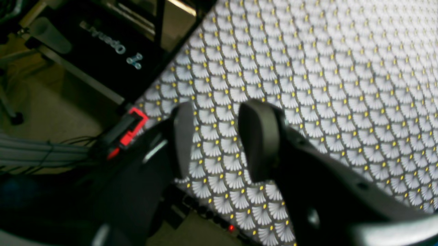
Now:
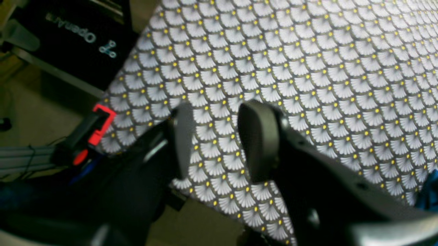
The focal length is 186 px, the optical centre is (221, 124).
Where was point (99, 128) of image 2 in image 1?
[132, 130]
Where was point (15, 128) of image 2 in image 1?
[27, 124]
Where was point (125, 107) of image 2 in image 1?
[157, 113]
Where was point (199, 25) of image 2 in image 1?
[233, 48]
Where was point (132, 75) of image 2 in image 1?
[167, 85]
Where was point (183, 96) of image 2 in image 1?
[212, 109]
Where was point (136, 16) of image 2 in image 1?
[166, 36]
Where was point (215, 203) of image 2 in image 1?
[231, 216]
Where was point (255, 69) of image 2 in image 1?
[281, 92]
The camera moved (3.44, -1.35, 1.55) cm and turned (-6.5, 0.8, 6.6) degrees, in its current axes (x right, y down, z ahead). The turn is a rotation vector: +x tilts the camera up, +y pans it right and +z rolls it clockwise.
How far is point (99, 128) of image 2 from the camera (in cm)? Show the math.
In image 1: (132, 130)
Lens distortion: small
Corrected for the turn = (132, 130) rotated by (6.5, -0.8, -6.6) degrees = (129, 119)
Disparity in x = 129 - 99 = 30 px
Pixels from centre = 129 - 221 = -92 px
Depth = (focal length × move right - pixels from centre × move ahead) / disparity = (186 × 3.44 - (-92) × 1.55) / 30 = (639.84 - (-142.6)) / 30 = 782.44 / 30 = 26.1 cm
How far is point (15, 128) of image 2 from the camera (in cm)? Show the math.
In image 1: (27, 124)
Lens distortion: small
Corrected for the turn = (27, 124) rotated by (6.5, -0.8, -6.6) degrees = (22, 126)
Disparity in x = 22 - 15 = 7 px, too small to triangulate
Depth ≈ 101.3 cm
